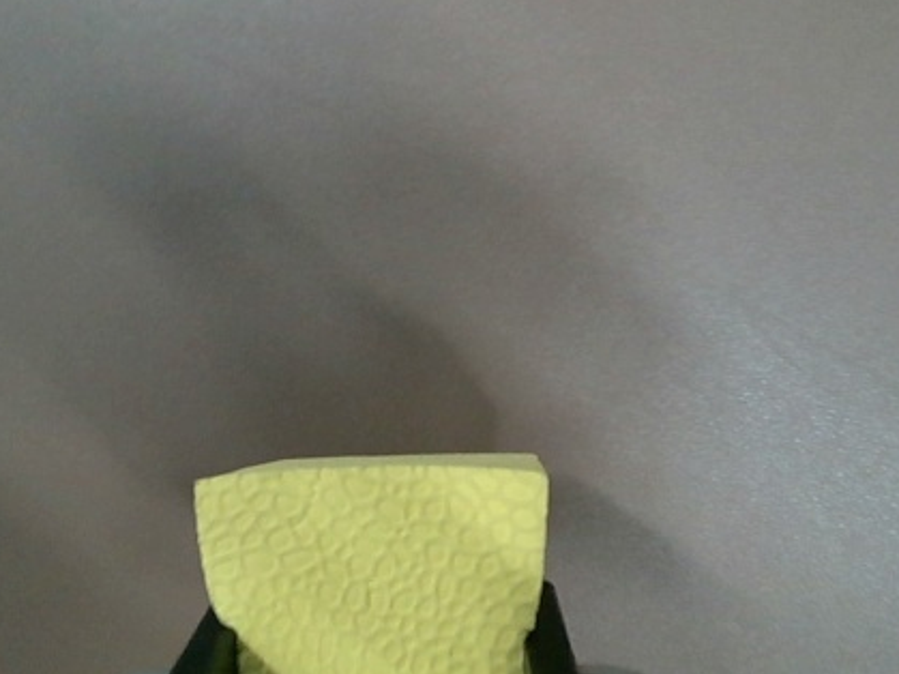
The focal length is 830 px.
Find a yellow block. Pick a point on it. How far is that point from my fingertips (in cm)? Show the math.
Where the fingertips would meet: at (388, 619), depth ≈ 16.4 cm
Yellow block: at (378, 580), depth ≈ 13.3 cm
Ahead = object depth - fingertip depth = 13.3 - 16.4 = -3.1 cm
Right of the fingertips ≈ 0.0 cm
Down from the fingertips ≈ -1.7 cm
Straight-line distance = sqrt(ahead^2 + right^2 + down^2) = sqrt((-3.1)^2 + 0.0^2 + (-1.7)^2) = 3.5 cm
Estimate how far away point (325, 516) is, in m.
0.135
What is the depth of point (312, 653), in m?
0.133
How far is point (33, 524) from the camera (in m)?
0.237
